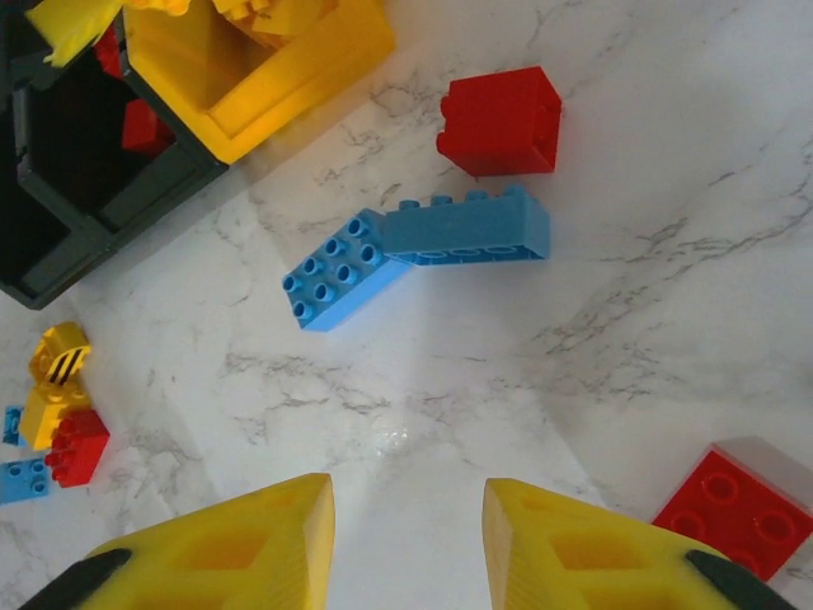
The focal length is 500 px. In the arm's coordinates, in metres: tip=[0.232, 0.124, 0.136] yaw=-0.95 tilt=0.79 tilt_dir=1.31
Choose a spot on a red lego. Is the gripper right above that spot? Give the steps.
Red lego: pixel (503, 115)
Spot straight below the gripper: (581, 440)
Gap right in the picture ≈ -0.014 m
Gap up in the picture ≈ 0.125 m
Picture right, in the arm's axes = (cos(yaw), sin(yaw)) = (cos(-0.95), sin(-0.95)) = (0.582, -0.813)
Picture up, in the arm's axes = (-sin(yaw), cos(yaw)) = (0.813, 0.582)
Move = gap right · picture right + gap up · picture up = -0.014 · (0.582, -0.813) + 0.125 · (0.813, 0.582) = (0.093, 0.084) m
New position = tip + move = (0.232, 0.124) + (0.093, 0.084) = (0.325, 0.208) m
Distance to move = √(0.093² + 0.084²) = 0.125 m
Lined up (within 0.02 m)? 0.125 ≥ 0.02, so no
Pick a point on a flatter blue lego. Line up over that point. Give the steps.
Flatter blue lego: pixel (348, 270)
Spot straight below the gripper: (581, 440)
Gap right in the picture ≈ -0.099 m
Gap up in the picture ≈ 0.077 m
Picture right, in the arm's axes = (cos(yaw), sin(yaw)) = (cos(-0.95), sin(-0.95)) = (0.582, -0.813)
Picture up, in the arm's axes = (-sin(yaw), cos(yaw)) = (0.813, 0.582)
Move = gap right · picture right + gap up · picture up = -0.099 · (0.582, -0.813) + 0.077 · (0.813, 0.582) = (0.005, 0.125) m
New position = tip + move = (0.232, 0.124) + (0.005, 0.125) = (0.237, 0.249) m
Distance to move = √(0.005² + 0.125²) = 0.125 m
Lined up before moving (within 0.02 m)? 0.125 ≥ 0.02, so no
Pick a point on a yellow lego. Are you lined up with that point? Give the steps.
Yellow lego: pixel (64, 348)
Spot straight below the gripper: (581, 440)
Gap right in the picture ≈ -0.382 m
Gap up in the picture ≈ 0.048 m
Picture right, in the arm's axes = (cos(yaw), sin(yaw)) = (cos(-0.95), sin(-0.95)) = (0.582, -0.813)
Picture up, in the arm's axes = (-sin(yaw), cos(yaw)) = (0.813, 0.582)
Move = gap right · picture right + gap up · picture up = -0.382 · (0.582, -0.813) + 0.048 · (0.813, 0.582) = (-0.183, 0.339) m
New position = tip + move = (0.232, 0.124) + (-0.183, 0.339) = (0.049, 0.463) m
Distance to move = √((-0.183)² + 0.339²) = 0.385 m
Lined up (within 0.02 m)? 0.385 ≥ 0.02, so no
